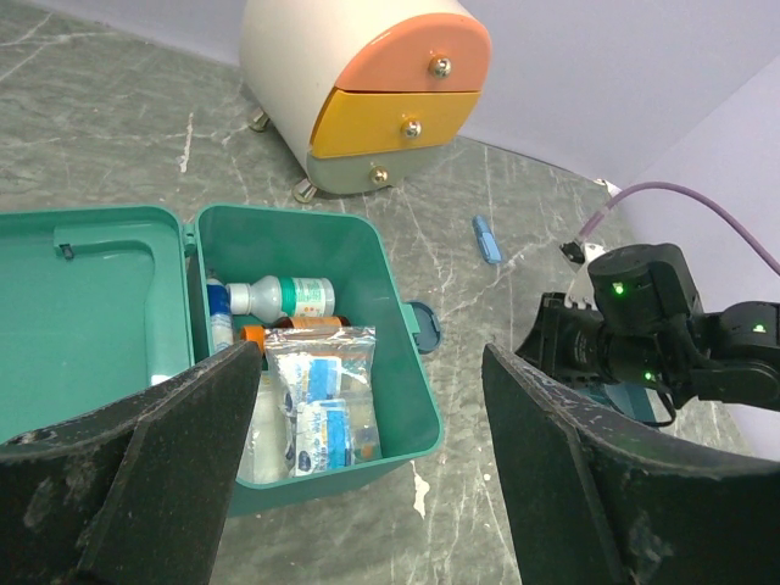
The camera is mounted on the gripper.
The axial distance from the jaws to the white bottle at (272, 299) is 198mm.
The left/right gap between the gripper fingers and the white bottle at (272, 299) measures 111mm left.
